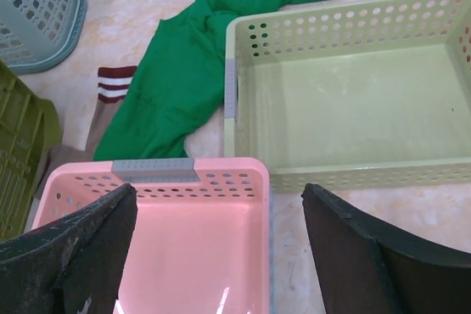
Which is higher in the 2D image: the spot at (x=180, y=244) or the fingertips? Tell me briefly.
The fingertips are higher in the 2D image.

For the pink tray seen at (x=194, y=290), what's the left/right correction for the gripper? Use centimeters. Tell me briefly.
It comes to 3.1 cm to the left.

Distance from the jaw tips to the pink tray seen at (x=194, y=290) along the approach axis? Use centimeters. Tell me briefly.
Approximately 2.0 cm.

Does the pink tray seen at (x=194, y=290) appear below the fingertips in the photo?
Yes.

